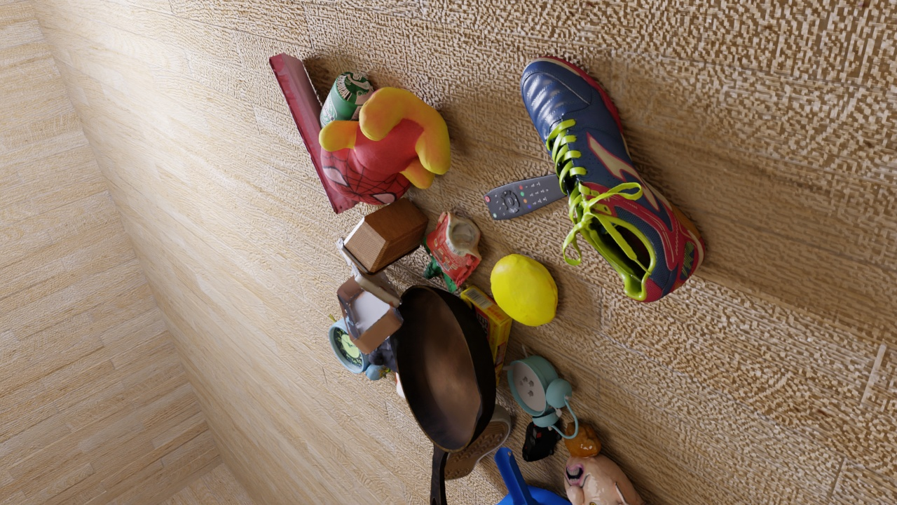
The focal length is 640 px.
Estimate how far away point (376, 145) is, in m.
0.751
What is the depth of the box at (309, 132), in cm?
92.8
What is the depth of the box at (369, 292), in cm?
94.8
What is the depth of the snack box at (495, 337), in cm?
88.6
